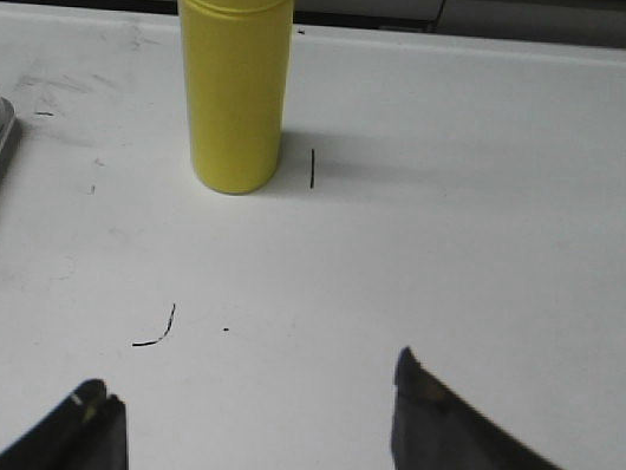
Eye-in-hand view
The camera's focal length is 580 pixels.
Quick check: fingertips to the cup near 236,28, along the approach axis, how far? About 21.0 cm
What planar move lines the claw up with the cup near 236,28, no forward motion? Left 0.8 cm, up 7.5 cm
